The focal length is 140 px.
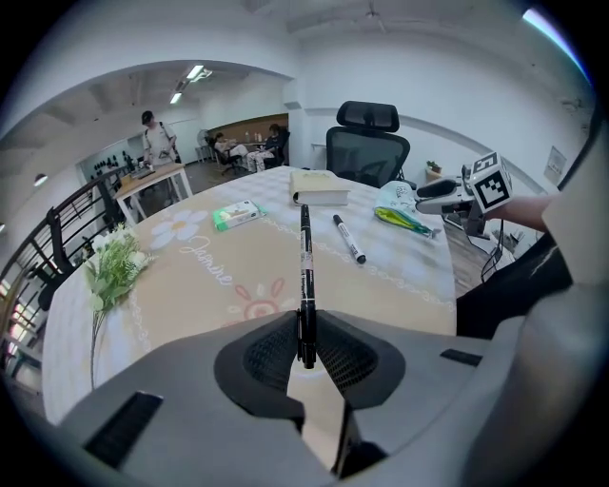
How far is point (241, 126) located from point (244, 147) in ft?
3.333

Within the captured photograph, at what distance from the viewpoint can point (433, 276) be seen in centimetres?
21.6

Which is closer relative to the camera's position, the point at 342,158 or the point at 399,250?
the point at 399,250

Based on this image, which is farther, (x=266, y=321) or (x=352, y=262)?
(x=352, y=262)

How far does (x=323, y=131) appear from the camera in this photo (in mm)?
2705

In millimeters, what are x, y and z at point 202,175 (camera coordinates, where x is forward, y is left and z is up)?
(3516, 3004, 1961)

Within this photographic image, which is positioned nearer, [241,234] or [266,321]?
[266,321]

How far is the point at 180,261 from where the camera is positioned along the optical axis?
0.233 meters

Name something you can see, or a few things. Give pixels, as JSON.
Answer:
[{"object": "black pen", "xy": [304, 272]}]

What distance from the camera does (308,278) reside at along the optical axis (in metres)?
0.123

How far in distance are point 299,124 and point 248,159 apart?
147.1 centimetres

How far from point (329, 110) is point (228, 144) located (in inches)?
107.24

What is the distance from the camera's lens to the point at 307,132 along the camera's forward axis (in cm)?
288.7

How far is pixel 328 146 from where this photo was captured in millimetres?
872

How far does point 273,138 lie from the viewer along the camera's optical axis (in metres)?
2.731

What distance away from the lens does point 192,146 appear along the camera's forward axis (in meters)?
3.803

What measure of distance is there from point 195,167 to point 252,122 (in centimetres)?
270.9

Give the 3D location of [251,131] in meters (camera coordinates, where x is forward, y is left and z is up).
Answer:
(3.411, 1.500, 3.167)
